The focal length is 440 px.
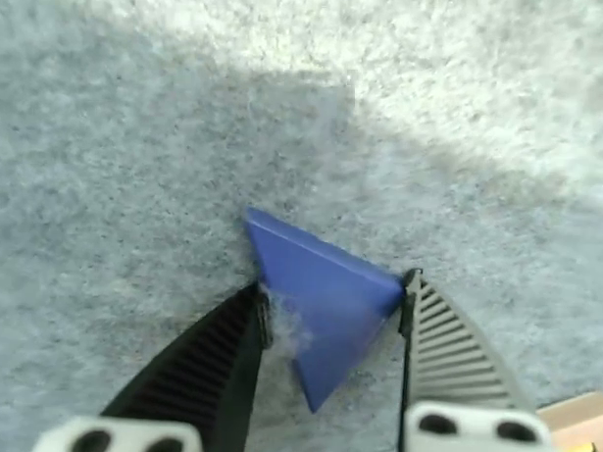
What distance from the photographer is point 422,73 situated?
0.096m

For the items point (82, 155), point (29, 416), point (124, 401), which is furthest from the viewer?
point (29, 416)

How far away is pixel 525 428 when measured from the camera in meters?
0.074

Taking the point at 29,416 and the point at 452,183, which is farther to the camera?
the point at 29,416

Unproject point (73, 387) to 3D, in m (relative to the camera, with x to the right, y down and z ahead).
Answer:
(-0.072, 0.051, 0.140)

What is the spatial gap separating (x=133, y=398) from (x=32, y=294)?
6.2 cm

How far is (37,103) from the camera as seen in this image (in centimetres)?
10.0

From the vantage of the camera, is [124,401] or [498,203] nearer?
[124,401]

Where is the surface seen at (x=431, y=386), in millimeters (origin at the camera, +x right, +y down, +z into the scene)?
(25, 31, 85)

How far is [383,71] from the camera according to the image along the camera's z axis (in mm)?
96

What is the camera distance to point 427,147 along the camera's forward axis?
10.3cm

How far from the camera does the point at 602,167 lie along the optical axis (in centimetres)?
10.5

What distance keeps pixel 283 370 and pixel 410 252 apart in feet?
0.175

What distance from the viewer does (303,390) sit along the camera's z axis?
0.134 metres

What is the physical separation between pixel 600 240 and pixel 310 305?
0.250 feet

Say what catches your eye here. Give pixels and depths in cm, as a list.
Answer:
- blue triangle (325, 295): 11.3 cm

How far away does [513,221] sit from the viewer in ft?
0.366

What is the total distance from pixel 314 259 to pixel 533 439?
57 millimetres
